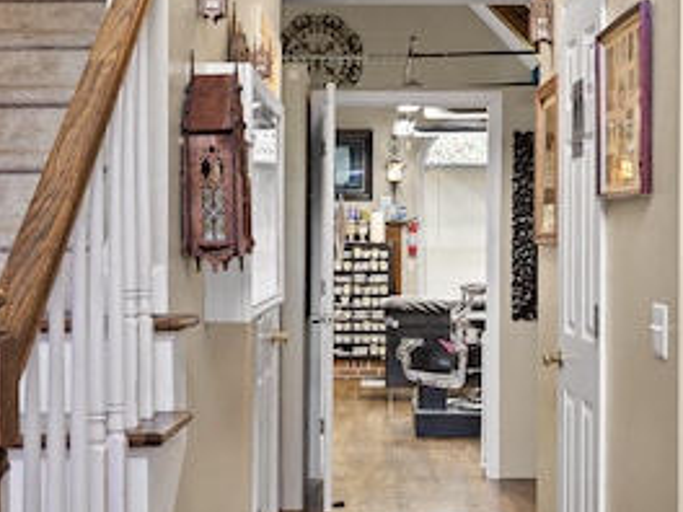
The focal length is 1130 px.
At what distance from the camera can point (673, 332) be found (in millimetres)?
2406

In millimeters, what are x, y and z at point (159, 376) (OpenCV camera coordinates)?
(-379, 252, 2399)

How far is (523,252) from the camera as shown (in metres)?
6.53

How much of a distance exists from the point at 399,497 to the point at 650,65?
4047 millimetres

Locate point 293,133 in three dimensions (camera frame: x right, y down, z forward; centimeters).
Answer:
(-24, -62, 573)

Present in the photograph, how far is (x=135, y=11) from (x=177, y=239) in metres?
0.65

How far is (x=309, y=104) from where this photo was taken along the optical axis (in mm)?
6002

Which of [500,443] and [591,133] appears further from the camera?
[500,443]

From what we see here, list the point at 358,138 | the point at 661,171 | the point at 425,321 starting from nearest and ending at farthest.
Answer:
the point at 661,171
the point at 425,321
the point at 358,138

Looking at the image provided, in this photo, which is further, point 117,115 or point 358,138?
point 358,138

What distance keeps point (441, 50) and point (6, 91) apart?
739 cm

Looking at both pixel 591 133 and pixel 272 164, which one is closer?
pixel 591 133

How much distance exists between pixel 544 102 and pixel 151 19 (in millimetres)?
2298

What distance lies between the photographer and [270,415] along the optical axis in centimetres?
471

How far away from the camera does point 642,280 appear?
269 cm

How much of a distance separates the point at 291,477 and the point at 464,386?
3.45 m

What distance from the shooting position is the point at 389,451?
25.4ft

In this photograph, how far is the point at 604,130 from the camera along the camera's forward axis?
119 inches

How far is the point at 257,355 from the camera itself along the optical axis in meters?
4.19

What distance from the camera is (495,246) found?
6.52 meters

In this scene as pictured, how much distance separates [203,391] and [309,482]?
3.12 metres

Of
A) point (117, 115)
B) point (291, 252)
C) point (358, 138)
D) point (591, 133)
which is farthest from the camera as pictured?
point (358, 138)

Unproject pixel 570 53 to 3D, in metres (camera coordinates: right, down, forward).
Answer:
(0.78, -0.69, 3.79)
